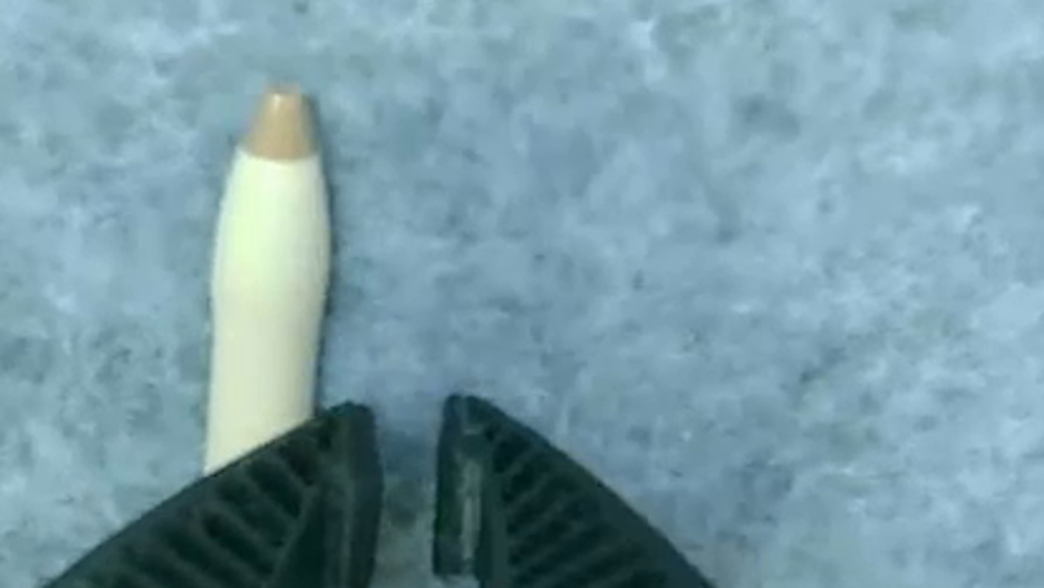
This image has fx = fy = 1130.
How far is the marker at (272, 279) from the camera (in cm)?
11.0
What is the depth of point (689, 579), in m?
0.096
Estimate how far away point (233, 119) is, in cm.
10.5
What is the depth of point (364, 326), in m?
0.115
